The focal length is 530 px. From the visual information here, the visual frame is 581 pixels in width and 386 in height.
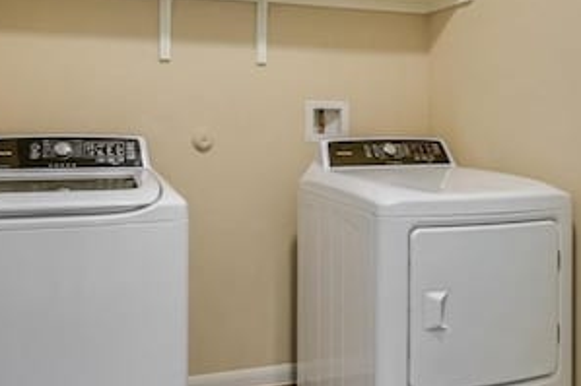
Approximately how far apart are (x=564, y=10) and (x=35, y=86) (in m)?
1.93

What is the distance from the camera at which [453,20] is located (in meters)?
2.32

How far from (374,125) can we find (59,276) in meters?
1.62

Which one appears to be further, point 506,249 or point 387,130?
point 387,130

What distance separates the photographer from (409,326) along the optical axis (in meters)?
1.58

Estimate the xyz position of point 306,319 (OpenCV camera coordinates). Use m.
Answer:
(0.05, 0.48, 2.17)

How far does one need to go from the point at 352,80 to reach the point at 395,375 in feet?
4.29

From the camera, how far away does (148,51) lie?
2.08m

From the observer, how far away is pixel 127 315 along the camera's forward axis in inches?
51.3

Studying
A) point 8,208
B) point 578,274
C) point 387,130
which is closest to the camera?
point 8,208

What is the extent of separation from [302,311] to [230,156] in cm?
70

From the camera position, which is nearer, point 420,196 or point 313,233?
point 420,196

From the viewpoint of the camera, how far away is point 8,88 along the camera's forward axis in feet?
6.29

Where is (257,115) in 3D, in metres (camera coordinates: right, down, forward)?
(-0.15, -0.35, 2.26)

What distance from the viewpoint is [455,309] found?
160 centimetres

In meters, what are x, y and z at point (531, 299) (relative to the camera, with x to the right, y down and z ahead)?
(0.71, 0.30, 1.70)

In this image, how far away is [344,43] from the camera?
237cm

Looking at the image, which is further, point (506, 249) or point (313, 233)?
point (313, 233)

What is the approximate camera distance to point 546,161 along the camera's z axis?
190 centimetres

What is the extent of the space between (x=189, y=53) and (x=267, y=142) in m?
0.51

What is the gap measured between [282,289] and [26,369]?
128 centimetres

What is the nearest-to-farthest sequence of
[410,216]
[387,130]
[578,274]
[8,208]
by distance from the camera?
[8,208]
[410,216]
[578,274]
[387,130]

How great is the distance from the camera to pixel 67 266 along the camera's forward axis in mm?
1246
